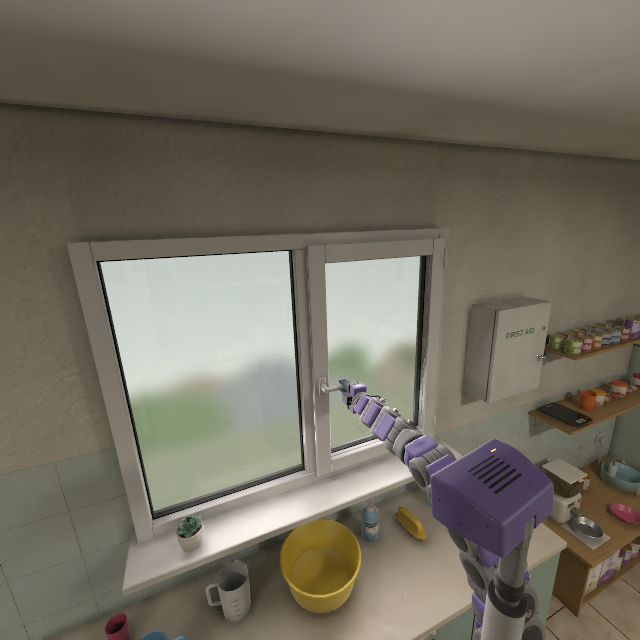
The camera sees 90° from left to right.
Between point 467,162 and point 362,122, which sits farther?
point 467,162

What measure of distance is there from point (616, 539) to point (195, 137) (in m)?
2.868

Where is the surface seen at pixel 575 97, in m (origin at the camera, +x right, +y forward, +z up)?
(0.696, 0.872, 0.606)

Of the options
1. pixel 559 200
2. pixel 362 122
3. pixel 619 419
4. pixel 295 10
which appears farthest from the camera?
pixel 619 419

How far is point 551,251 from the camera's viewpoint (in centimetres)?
169.0

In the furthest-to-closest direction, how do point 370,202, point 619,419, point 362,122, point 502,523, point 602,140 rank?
point 619,419 > point 602,140 > point 370,202 > point 362,122 > point 502,523

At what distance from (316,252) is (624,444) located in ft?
9.471

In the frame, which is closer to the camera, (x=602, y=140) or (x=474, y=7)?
(x=474, y=7)

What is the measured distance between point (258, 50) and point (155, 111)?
0.426 m

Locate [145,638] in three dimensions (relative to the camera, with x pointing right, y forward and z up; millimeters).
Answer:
(-531, 974, -969)

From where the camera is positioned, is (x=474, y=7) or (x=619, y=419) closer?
(x=474, y=7)

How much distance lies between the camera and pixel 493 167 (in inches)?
55.42

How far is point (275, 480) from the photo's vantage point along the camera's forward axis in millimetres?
1270

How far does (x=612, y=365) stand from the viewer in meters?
2.220

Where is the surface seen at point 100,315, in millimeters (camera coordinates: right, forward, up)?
(-607, 886, 12)

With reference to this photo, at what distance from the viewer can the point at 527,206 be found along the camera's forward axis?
1.545 meters

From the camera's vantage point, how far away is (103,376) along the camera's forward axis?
92.3cm

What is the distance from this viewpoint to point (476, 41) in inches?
23.24

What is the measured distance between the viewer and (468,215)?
1.414 metres

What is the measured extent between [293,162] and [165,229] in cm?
46.6

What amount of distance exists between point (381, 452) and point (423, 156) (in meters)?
1.237

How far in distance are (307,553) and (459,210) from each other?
63.08 inches

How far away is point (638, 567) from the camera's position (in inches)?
81.80
